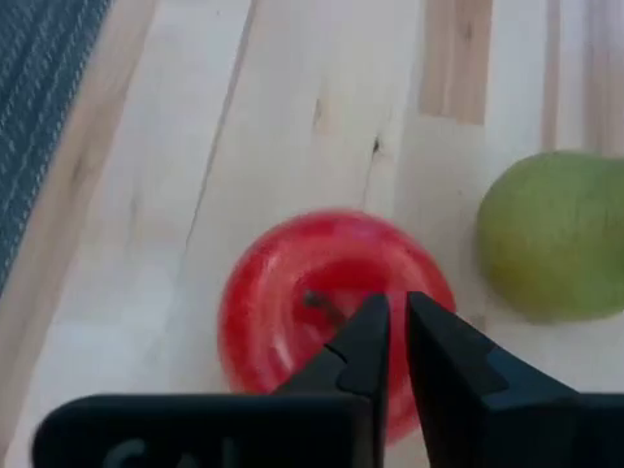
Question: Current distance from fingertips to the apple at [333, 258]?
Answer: I'd put it at 2.7 centimeters.

